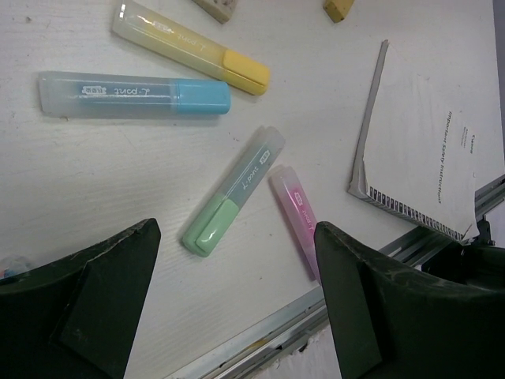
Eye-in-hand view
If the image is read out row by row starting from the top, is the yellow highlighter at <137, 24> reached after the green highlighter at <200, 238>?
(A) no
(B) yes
(A) no
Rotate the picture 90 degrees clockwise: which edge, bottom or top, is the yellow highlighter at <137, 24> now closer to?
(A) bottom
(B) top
(B) top
